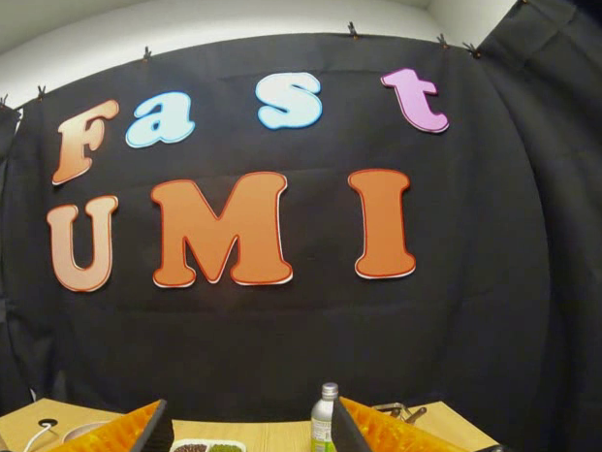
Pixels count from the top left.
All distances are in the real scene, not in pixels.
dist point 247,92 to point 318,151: 333 mm
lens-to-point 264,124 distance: 879 mm
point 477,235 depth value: 781 mm
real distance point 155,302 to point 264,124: 643 mm
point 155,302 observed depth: 752 mm
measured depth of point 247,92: 917 mm
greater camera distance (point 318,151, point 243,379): point 318,151
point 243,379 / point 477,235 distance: 756 mm
